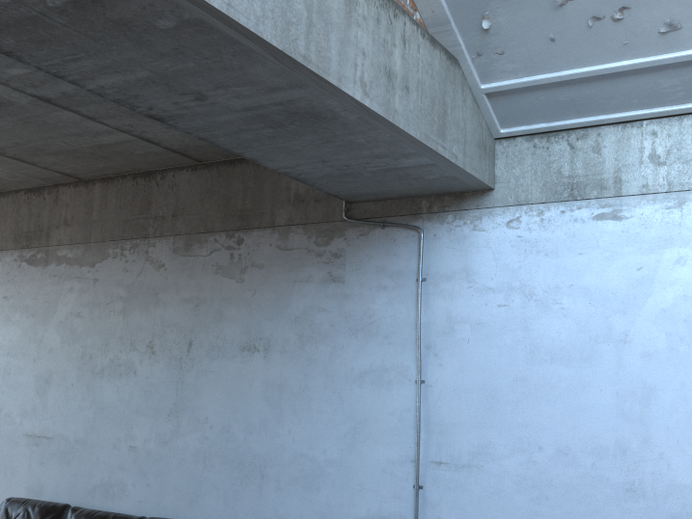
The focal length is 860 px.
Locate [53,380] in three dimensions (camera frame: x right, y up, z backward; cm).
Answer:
(-263, -109, -754)

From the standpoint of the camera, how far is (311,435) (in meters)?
6.19

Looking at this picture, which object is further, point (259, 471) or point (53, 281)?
point (53, 281)

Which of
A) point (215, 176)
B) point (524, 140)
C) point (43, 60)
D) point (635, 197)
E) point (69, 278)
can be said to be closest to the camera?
point (43, 60)

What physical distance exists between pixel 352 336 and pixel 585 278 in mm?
1664

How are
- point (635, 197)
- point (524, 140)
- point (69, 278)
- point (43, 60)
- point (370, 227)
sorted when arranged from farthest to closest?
point (69, 278)
point (370, 227)
point (524, 140)
point (635, 197)
point (43, 60)

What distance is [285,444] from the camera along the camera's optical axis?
247 inches

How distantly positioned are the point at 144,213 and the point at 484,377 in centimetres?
334

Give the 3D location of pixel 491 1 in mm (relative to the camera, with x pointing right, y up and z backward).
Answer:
(821, 1461, -4930)

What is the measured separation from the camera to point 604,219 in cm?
543

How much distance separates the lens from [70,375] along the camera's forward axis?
7441 millimetres

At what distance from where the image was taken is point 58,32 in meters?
3.37

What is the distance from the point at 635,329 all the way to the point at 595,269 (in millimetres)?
434

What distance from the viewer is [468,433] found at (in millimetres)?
5636

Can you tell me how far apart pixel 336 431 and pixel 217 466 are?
1088mm

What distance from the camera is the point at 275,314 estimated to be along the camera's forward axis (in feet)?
21.3

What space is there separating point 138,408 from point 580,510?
361 centimetres

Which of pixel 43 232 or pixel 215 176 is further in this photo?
pixel 43 232

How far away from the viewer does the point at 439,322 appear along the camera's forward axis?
5.85 metres

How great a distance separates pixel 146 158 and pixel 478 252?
2.89 m

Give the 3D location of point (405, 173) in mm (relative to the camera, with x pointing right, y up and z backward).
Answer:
(374, 543, -5433)

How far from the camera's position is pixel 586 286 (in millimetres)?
5422

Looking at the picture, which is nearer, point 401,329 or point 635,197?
point 635,197
